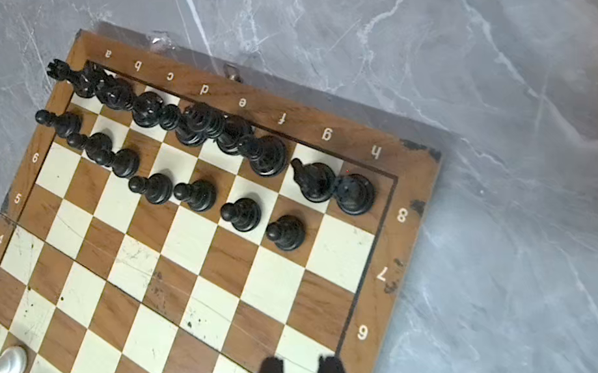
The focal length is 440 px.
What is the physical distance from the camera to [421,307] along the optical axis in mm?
208

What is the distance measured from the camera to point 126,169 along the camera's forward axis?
0.245m

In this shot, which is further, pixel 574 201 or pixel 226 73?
pixel 226 73

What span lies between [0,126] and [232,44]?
0.186 meters

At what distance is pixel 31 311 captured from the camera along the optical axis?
0.261 metres

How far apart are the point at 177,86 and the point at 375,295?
0.151 m

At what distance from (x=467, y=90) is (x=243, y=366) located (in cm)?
16.4

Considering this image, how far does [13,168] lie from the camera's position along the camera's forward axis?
0.991 ft

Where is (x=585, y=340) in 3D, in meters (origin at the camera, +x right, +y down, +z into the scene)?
(0.117, 0.058, 0.187)

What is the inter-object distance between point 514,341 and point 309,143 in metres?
0.121

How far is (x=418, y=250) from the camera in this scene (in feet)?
0.692

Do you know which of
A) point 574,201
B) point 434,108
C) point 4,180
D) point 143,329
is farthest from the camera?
point 4,180

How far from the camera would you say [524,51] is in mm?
204

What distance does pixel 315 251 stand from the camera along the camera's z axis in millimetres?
211

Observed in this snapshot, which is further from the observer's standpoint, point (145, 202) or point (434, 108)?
point (145, 202)

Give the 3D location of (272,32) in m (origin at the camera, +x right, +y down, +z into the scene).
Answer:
(-0.016, -0.086, 0.249)

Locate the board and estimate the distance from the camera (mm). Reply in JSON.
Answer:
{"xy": [203, 286], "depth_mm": 228}

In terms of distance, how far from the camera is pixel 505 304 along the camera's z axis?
19.7cm
